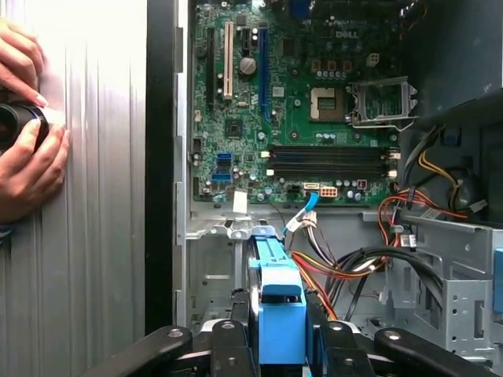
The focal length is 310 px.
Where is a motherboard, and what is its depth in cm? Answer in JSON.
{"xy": [301, 88], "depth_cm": 36.8}
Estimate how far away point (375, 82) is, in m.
0.357
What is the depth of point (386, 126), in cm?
35.6
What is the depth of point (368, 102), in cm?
36.6
